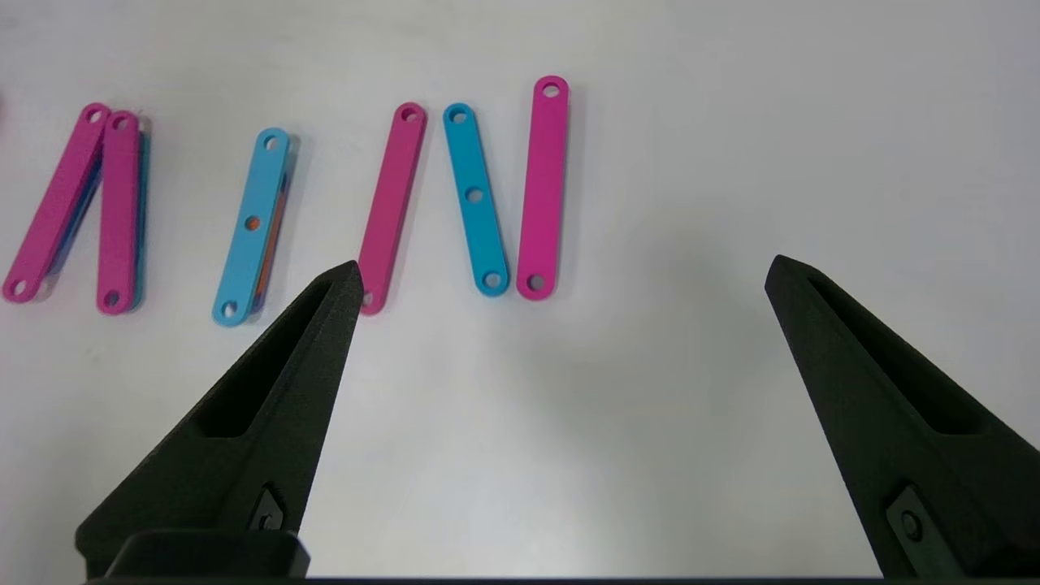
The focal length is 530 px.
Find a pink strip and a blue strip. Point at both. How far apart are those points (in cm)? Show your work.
Pink strip: pixel (409, 116), depth ≈ 31.6 cm
Blue strip: pixel (460, 119), depth ≈ 31.1 cm
Offset across the image ≈ 3.1 cm
Depth offset = 31.6 - 31.1 = 0.5 cm
Straight-line distance = √(offset across the image² + depth offset²) = √(3.1² + 0.5²) = 3.1 cm
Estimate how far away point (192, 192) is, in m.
0.32
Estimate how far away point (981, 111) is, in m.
0.28
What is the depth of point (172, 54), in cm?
34.8
